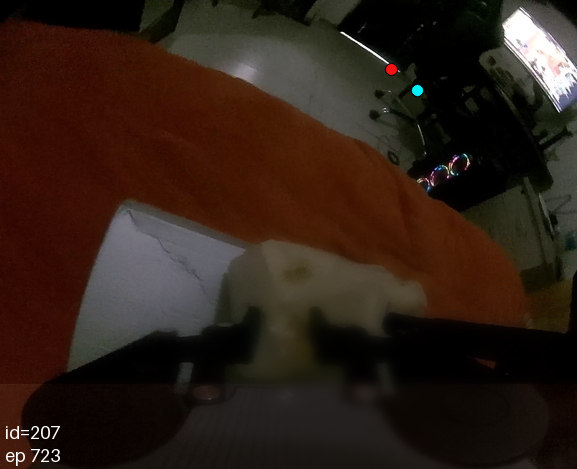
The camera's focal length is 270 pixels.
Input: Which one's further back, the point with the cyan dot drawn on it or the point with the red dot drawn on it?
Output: point with the red dot drawn on it
